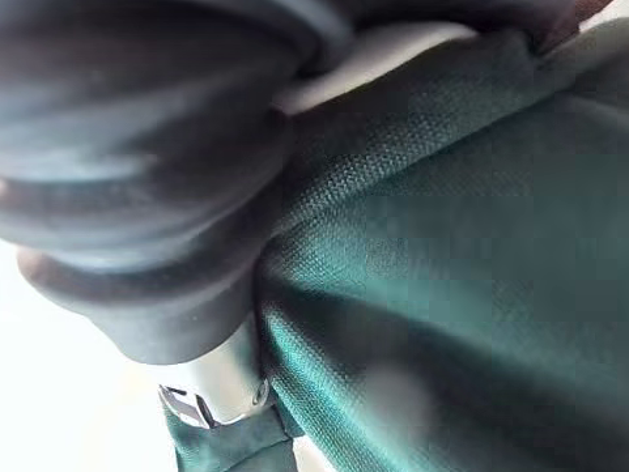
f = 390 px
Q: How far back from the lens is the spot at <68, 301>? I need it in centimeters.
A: 8 centimeters
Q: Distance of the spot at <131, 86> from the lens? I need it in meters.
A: 0.05 meters
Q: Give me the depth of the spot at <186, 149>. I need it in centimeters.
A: 6 centimeters
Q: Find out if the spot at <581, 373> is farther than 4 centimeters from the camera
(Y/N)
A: Y
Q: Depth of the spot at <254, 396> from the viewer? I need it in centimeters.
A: 10 centimeters
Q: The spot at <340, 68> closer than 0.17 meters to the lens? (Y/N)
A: Y
